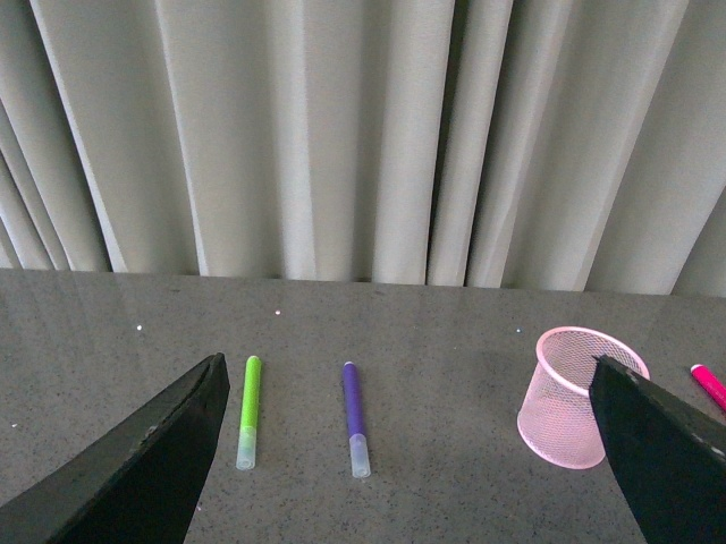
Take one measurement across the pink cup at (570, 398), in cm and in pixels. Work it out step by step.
Real size ≈ 12.6 cm
Edges: (539, 455), (606, 335)
Size in the image = sqrt((606 - 539)^2 + (455 - 335)^2) = 137 px
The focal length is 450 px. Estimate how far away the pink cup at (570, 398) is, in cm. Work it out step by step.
Depth = focal length * real size / size in the image = 450 * 12.6 / 137 = 41.4 cm
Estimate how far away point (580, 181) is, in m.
0.595
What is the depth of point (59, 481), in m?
0.063
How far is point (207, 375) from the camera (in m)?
0.089
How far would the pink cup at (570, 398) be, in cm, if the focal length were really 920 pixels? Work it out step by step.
Depth = focal length * real size / size in the image = 920 * 12.6 / 137 = 84.6 cm
